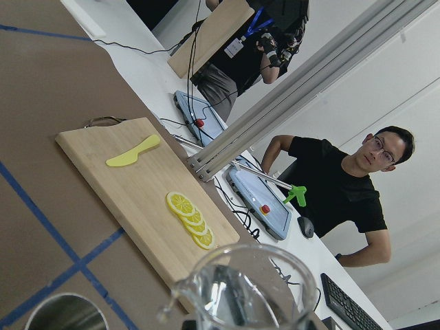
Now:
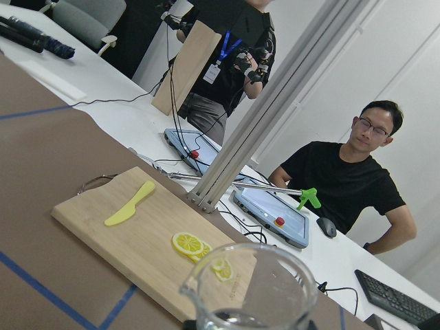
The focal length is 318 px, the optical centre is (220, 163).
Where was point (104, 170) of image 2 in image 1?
[113, 112]
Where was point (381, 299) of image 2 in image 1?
[338, 305]
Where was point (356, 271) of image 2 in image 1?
[322, 274]
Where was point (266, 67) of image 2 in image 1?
[289, 54]
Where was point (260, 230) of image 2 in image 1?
[247, 212]
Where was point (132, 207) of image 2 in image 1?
[134, 155]
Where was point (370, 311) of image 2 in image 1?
[327, 313]
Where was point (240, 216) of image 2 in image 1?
[229, 194]
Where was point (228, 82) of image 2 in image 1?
[248, 61]
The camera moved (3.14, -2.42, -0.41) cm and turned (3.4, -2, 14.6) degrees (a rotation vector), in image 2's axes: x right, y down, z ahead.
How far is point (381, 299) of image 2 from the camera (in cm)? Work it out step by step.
Match in image 1: (338, 305)
Lens distortion: small
Without the rotation = (338, 305) rotated by (-3.4, 2, -14.6) degrees = (390, 293)
Disparity in x = 390 − 381 = 9 px, too small to triangulate
Depth ≈ 106.1 cm
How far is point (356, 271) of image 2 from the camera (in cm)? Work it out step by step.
Match in image 1: (322, 274)
Lens distortion: small
Without the rotation = (322, 274) rotated by (-3.4, 2, -14.6) degrees = (365, 265)
Disparity in x = 365 − 356 = 9 px, too small to triangulate
Depth ≈ 115.8 cm
